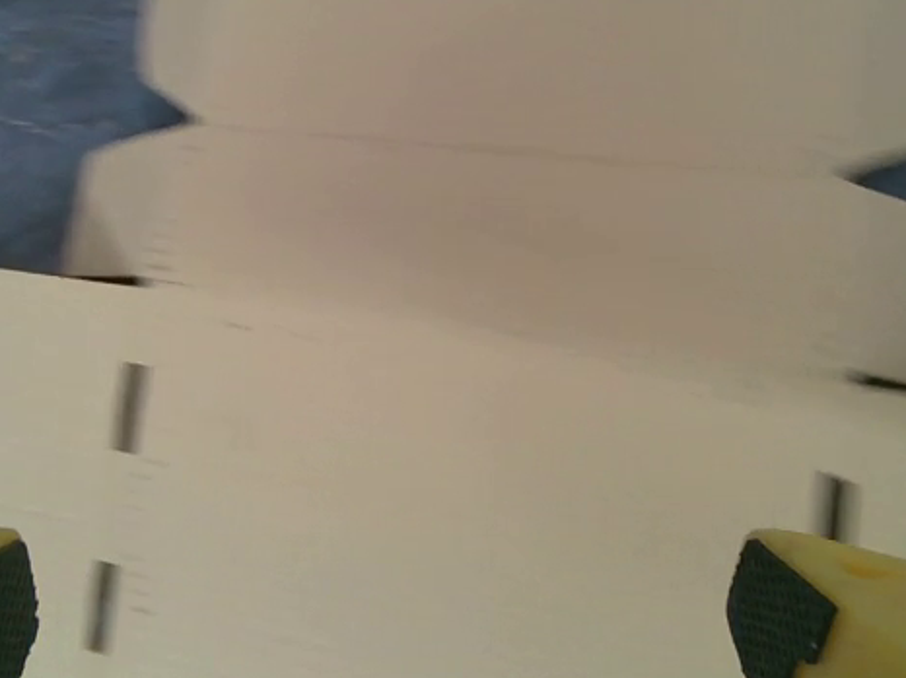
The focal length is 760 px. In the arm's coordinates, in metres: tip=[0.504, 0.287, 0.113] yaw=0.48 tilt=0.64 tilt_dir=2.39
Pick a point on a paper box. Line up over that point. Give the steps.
Paper box: at (514, 269)
Going straight down, the gripper lands at: (457, 490)
Error right in the picture ≈ 0.012 m
Error up in the picture ≈ 0.048 m
Picture right, in the arm's axes = (cos(yaw), sin(yaw)) = (cos(0.48), sin(0.48)) = (0.887, 0.462)
Picture up, in the arm's axes = (-sin(yaw), cos(yaw)) = (-0.462, 0.887)
Move = error right · picture right + error up · picture up = 0.012 · (0.887, 0.462) + 0.048 · (-0.462, 0.887) = (-0.012, 0.048) m
New position = tip + move = (0.504, 0.287) + (-0.012, 0.048) = (0.492, 0.335) m
Distance to move = √((-0.012)² + 0.048²) = 0.049 m
Lined up before moving (within 0.02 m)? 0.049 ≥ 0.02, so no
